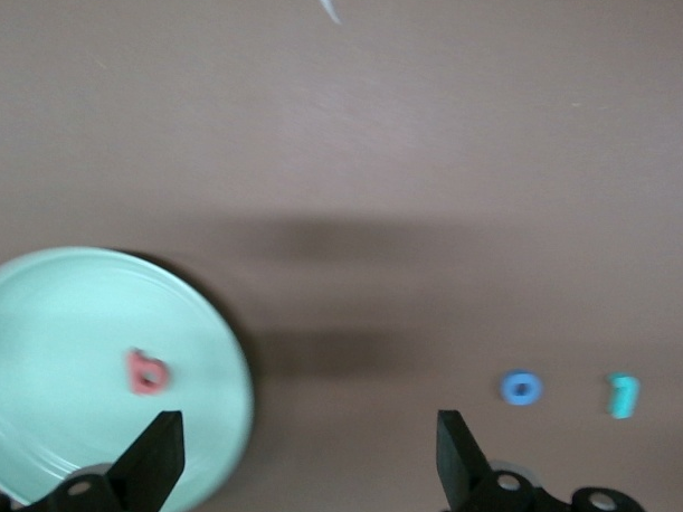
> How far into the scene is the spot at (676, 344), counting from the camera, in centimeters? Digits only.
31.1
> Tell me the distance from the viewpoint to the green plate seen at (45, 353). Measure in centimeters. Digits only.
29.5
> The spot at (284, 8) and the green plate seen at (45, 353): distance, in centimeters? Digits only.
27.9
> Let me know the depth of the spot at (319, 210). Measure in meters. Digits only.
0.288
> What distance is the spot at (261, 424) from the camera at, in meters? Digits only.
0.315
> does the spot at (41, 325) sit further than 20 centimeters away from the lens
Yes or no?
Yes.
